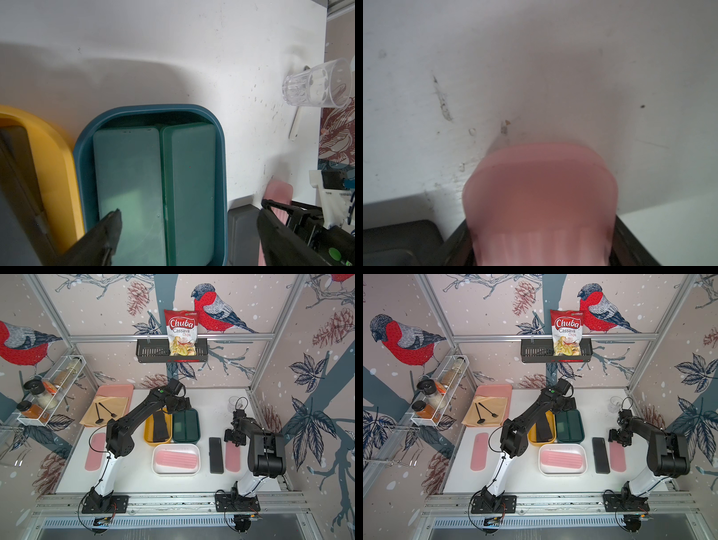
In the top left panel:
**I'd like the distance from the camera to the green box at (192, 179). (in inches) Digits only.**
7.2

